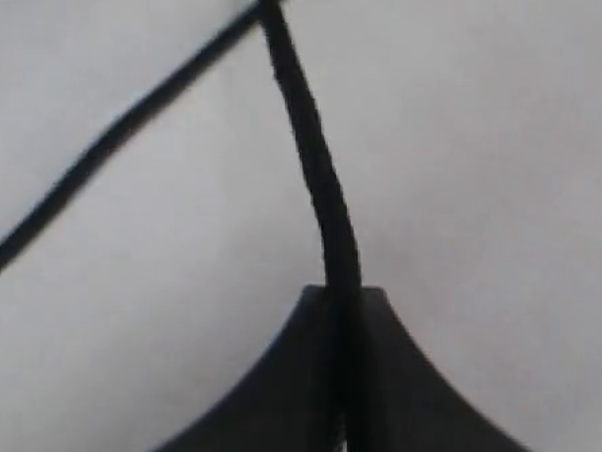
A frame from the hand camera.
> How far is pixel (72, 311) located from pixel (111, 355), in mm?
Approximately 20 millimetres.
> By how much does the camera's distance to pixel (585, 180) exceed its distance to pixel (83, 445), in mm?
by 47 millimetres
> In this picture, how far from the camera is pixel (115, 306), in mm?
The camera is 235 millimetres from pixel (115, 306).
